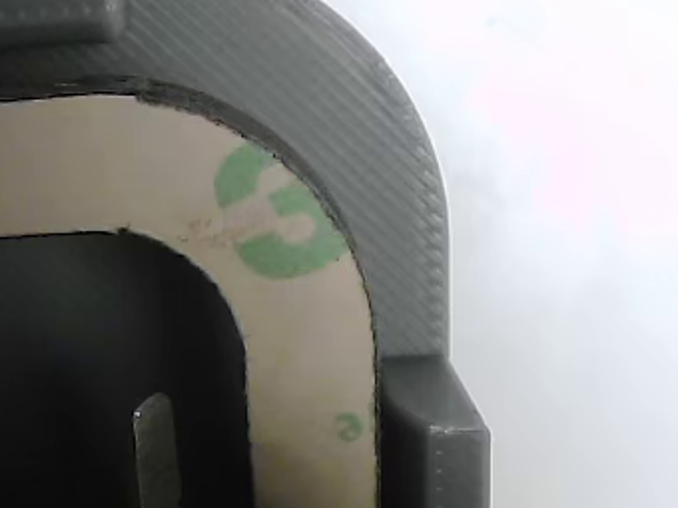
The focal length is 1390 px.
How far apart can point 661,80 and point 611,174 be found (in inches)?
0.62

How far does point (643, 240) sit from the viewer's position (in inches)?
7.85

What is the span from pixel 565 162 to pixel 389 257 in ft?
0.19

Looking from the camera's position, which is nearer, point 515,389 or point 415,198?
point 415,198

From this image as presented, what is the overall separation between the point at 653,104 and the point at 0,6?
0.11 metres

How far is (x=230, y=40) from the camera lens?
13.8cm

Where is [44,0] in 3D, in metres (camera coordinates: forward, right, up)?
(0.121, -0.027, 0.023)

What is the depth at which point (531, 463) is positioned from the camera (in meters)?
0.21

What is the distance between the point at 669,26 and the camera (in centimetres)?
19.2

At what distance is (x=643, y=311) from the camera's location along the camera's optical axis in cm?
20.2

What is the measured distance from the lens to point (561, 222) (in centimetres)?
19.7

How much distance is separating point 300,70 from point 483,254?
0.215 feet

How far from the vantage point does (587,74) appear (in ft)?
0.63

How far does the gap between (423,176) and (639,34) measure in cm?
6.3

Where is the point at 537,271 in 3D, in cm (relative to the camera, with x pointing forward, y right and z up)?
(19.9, 2.9, -0.3)

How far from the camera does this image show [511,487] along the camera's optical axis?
0.21m

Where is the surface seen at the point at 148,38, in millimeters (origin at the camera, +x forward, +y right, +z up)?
(138, -19, 22)

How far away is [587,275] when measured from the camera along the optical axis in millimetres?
200
